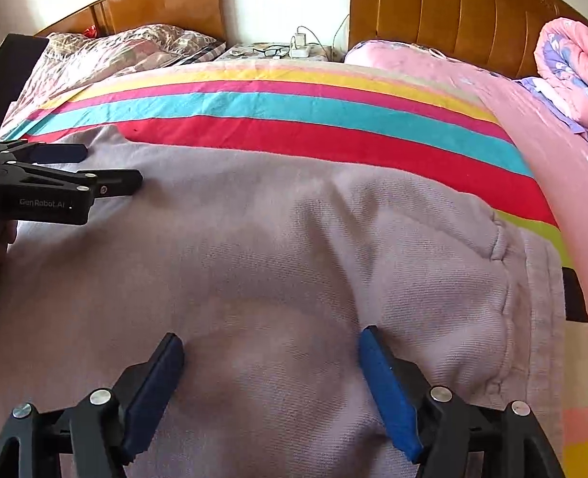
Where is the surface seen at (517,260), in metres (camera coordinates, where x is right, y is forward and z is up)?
(0.116, 0.121, -0.008)

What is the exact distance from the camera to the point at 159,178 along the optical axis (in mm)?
187

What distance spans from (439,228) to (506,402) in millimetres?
86

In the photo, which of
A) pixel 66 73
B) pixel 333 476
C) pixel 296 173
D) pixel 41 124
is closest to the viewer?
pixel 333 476

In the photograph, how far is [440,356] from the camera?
9.5 centimetres

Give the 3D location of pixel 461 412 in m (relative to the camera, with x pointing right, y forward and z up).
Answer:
(0.046, 0.060, -0.045)

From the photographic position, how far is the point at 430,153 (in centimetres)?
23.2

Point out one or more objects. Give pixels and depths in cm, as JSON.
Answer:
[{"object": "pants", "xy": [271, 244], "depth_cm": 13.5}]

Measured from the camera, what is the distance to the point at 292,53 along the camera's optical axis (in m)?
1.073

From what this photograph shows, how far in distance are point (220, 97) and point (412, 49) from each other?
1.014 m

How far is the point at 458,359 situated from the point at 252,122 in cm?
24.7

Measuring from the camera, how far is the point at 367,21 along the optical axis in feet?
3.302

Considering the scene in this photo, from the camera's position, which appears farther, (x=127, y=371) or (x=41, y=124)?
(x=41, y=124)

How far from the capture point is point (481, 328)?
0.098m

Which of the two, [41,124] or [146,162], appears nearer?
[146,162]

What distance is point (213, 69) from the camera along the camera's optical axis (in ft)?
1.229

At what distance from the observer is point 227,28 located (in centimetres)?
125.0

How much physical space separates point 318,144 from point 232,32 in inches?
58.79
